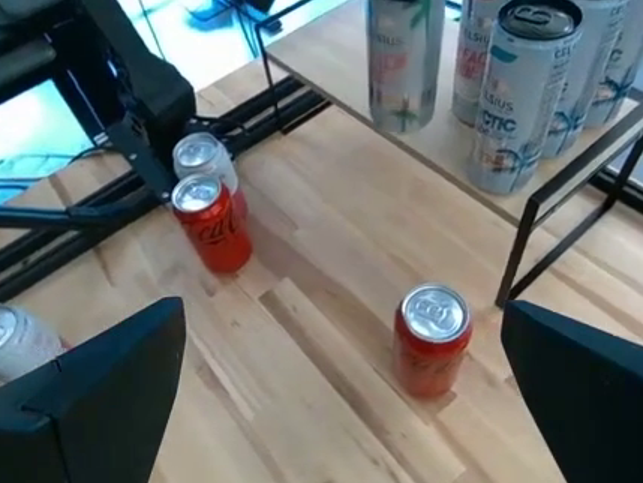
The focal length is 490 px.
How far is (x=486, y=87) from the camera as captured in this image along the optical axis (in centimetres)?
36.3

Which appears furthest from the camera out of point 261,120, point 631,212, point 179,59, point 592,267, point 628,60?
point 179,59

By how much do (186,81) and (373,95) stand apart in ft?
0.955

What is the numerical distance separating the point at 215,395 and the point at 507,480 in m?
0.292

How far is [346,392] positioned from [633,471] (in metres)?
0.441

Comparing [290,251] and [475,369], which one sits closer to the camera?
[475,369]

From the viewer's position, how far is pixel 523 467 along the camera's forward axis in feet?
1.439

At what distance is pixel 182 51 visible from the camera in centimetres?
250.0

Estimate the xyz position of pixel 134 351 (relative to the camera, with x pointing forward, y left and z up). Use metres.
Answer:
(0.078, 0.030, -0.018)

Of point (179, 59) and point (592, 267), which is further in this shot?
point (179, 59)

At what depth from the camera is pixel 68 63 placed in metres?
0.906

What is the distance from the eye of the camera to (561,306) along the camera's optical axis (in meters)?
0.523

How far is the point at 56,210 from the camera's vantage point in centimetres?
59.7

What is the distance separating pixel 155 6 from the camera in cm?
282.7

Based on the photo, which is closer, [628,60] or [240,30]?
[628,60]

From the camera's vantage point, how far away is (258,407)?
0.498 meters

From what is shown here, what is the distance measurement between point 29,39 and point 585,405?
1060 millimetres

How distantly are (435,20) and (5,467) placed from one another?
0.356 metres

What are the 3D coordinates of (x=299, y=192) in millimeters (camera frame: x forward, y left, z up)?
(666, 31, 67)

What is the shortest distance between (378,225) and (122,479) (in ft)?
1.816

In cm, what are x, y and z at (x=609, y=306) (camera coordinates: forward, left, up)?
(51.5, -30.3, -6.9)

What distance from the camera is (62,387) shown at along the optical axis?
6.4 cm

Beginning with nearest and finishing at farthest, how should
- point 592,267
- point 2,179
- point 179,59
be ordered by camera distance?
point 592,267 < point 2,179 < point 179,59
